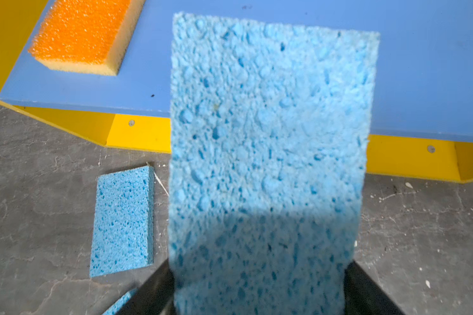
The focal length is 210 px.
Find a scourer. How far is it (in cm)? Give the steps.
Pixel: (272, 87)
Edge pixels: (170, 169), (361, 189)
Size in the image = sqrt((361 - 170)**2 + (189 - 169)**2) = 192 px
Physical size ~ 6.9 cm
Depth = focal length * physical size / size in the image = 210 * 6.9 / 192 = 7.5 cm
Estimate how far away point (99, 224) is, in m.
0.284
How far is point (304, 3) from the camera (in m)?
0.202
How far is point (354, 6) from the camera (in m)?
0.195
